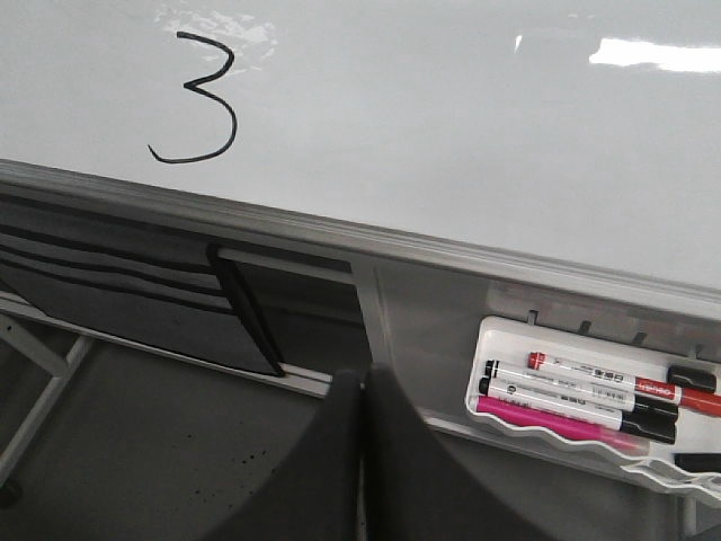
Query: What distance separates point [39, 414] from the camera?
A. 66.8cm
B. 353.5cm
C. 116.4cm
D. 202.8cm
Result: C. 116.4cm
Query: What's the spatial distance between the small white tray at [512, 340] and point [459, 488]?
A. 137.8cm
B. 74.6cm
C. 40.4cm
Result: C. 40.4cm
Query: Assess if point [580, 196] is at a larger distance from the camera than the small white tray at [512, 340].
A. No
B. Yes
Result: A. No
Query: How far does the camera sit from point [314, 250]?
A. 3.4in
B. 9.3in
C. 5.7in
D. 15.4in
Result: D. 15.4in
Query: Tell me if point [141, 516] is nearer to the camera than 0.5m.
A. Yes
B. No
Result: B. No
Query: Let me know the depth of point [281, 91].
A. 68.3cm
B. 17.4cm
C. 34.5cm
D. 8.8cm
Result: C. 34.5cm
